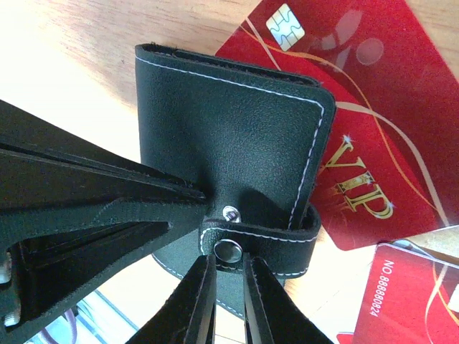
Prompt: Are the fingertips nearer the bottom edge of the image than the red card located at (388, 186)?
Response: yes

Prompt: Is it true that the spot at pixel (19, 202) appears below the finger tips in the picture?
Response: no

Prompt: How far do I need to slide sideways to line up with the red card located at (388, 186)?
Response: right: 4.7 centimeters

